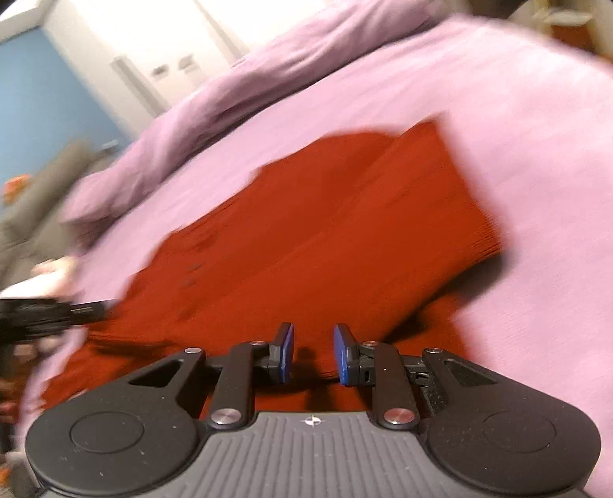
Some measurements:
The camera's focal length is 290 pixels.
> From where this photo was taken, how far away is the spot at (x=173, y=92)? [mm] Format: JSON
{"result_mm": 1850}
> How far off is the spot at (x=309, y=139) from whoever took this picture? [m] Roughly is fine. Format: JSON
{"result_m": 0.39}
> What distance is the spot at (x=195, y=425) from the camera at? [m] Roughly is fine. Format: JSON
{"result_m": 0.05}
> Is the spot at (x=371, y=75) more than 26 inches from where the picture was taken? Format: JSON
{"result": false}
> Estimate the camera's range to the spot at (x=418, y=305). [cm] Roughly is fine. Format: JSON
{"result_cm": 13}
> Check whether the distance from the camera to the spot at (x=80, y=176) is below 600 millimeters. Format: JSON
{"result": false}
